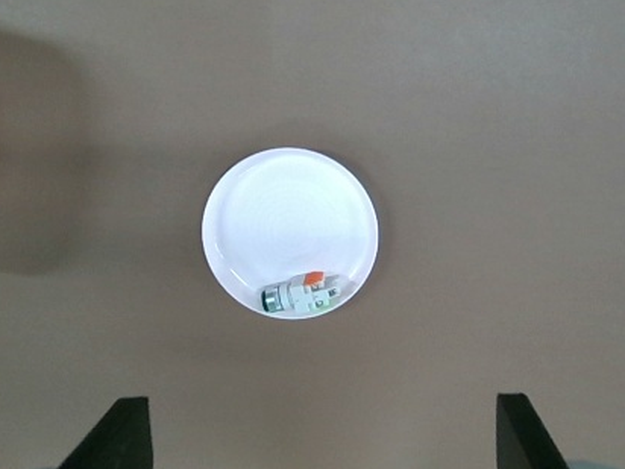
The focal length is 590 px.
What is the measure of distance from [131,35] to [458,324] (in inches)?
18.13

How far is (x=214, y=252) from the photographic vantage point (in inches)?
25.04

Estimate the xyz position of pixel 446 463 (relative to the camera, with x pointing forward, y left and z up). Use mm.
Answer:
(684, -156, -264)

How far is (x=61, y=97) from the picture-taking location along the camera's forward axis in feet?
2.06

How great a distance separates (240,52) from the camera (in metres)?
0.59

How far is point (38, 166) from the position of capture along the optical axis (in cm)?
65.0

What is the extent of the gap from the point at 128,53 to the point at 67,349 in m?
0.34

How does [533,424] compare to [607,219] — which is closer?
[533,424]

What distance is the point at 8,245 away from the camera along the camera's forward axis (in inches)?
26.63

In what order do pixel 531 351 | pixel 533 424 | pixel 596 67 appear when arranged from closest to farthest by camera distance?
pixel 533 424, pixel 596 67, pixel 531 351

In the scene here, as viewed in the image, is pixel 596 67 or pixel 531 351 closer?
pixel 596 67

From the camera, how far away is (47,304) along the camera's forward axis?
0.69 m

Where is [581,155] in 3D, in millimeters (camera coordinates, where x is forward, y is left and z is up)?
(580, -278, 81)

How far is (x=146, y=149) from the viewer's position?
632 mm

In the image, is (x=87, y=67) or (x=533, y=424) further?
(x=87, y=67)

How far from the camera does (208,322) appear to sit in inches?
26.50

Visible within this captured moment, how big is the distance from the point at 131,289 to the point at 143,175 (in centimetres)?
12.9

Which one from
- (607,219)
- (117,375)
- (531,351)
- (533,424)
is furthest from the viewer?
(117,375)

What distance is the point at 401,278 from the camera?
2.083 feet

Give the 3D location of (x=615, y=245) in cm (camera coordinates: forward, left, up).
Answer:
(59.9, -32.1, -1.2)

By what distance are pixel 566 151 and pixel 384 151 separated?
18.8 cm

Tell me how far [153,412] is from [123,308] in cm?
12.8

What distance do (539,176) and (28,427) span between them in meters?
0.65
